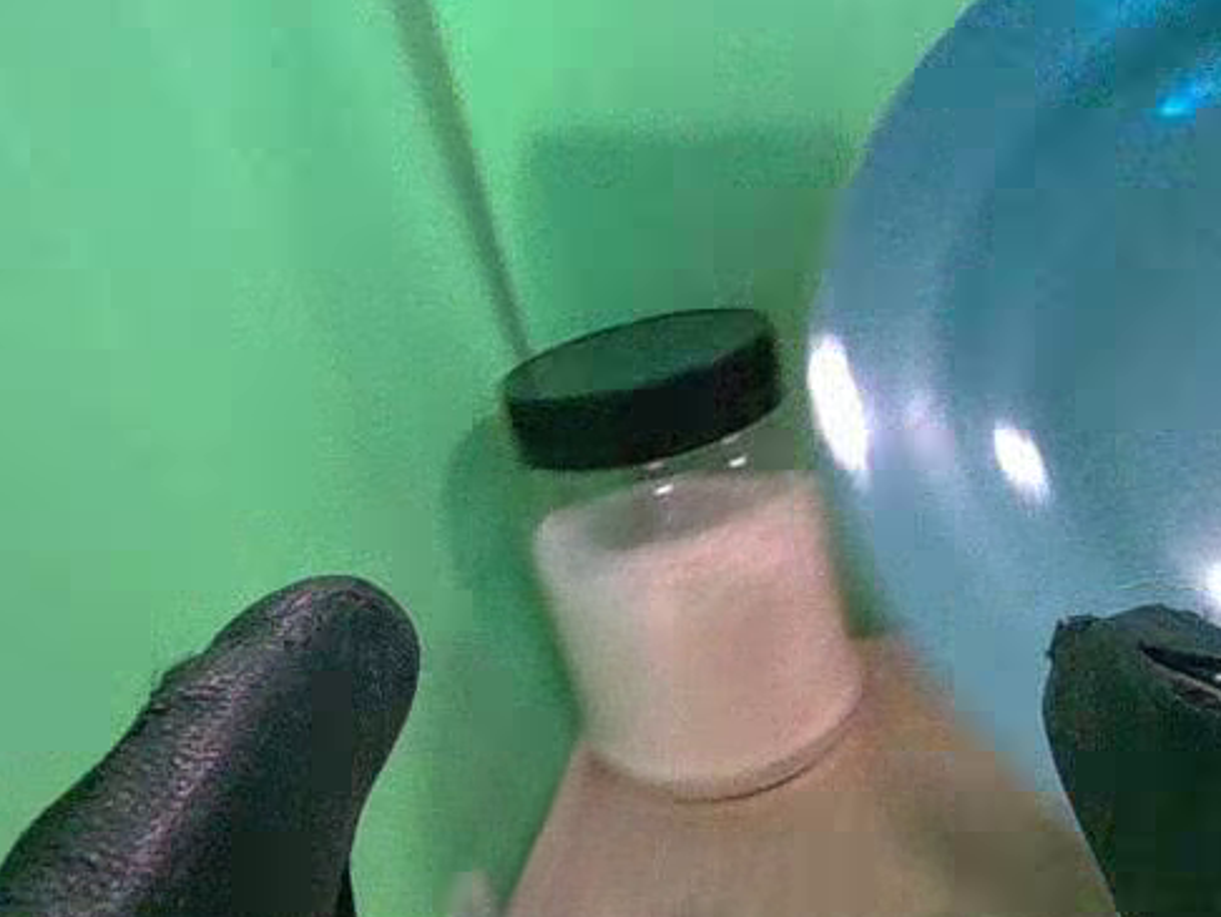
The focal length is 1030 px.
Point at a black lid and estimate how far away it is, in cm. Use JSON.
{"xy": [644, 400], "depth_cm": 33.0}
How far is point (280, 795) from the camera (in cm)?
7.2
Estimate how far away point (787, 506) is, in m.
0.38
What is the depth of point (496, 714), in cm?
37.2
